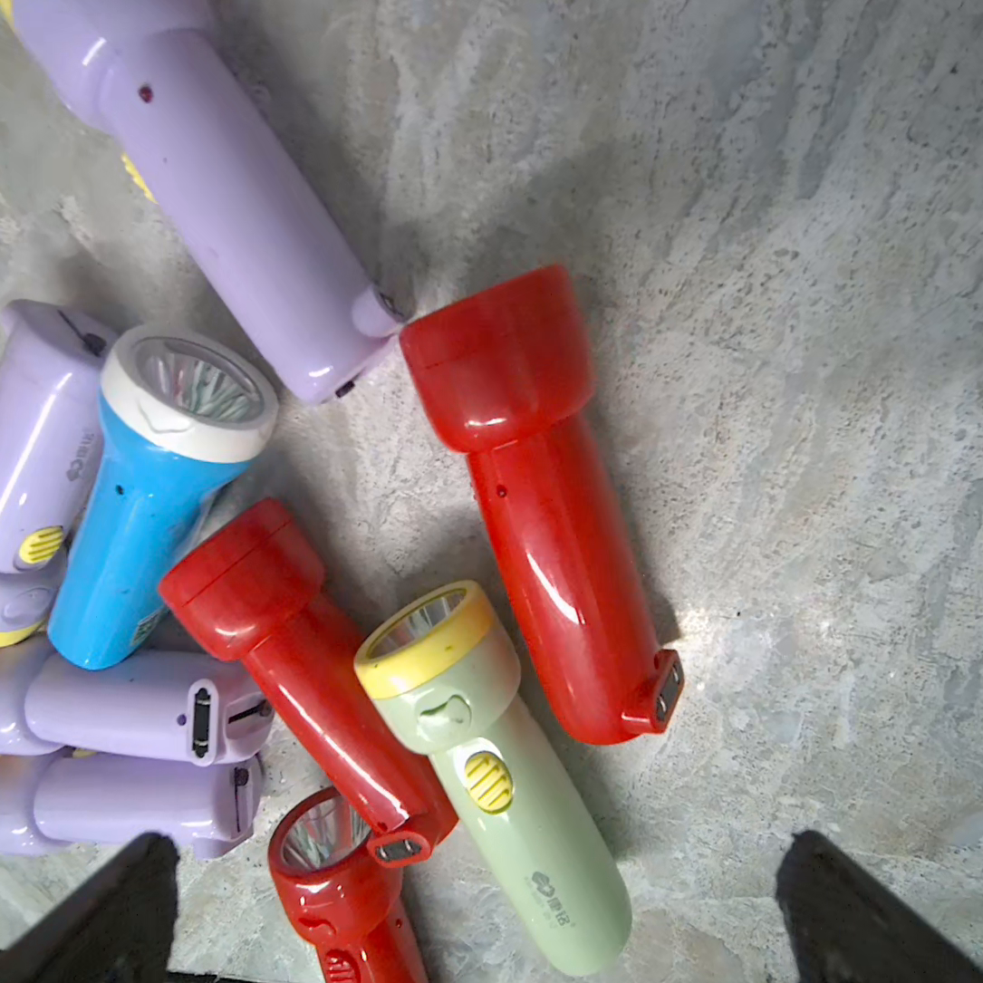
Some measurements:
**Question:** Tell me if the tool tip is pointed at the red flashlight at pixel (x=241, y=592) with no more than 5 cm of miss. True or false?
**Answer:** false

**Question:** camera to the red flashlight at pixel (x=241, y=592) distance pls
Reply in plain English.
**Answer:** I'd estimate 19 cm.

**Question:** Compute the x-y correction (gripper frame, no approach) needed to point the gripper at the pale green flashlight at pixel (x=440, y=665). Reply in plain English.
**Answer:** Shift 1 cm to the left and 2 cm down.

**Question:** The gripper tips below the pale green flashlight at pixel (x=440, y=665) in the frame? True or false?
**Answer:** True.

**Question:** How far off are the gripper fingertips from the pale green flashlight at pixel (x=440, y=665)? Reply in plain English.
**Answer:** I estimate 8 cm.

